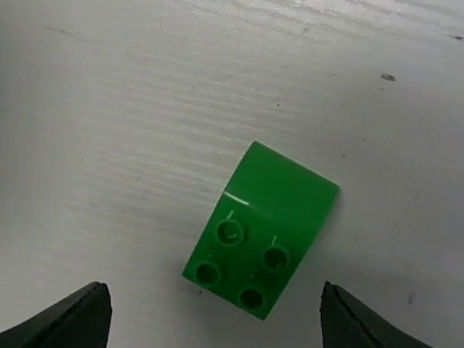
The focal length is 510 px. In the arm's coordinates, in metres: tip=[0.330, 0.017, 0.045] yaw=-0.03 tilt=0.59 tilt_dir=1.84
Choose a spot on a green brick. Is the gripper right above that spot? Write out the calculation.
Green brick: pixel (271, 210)
Going straight down, the gripper lands at: (225, 276)
Error right in the picture ≈ 0.013 m
Error up in the picture ≈ 0.022 m
Picture right, in the arm's axes = (cos(yaw), sin(yaw)) = (cos(-0.03), sin(-0.03)) = (1.000, -0.030)
Picture up, in the arm's axes = (-sin(yaw), cos(yaw)) = (0.030, 1.000)
Move = error right × picture right + error up × picture up = 0.013 × (1.000, -0.030) + 0.022 × (0.030, 1.000) = (0.014, 0.022) m
New position = tip + move = (0.330, 0.017) + (0.014, 0.022) = (0.344, 0.039) m
Distance to move = √(0.014² + 0.022²) = 0.026 m
Lined up (within 0.02 m)? 0.026 ≥ 0.02, so no
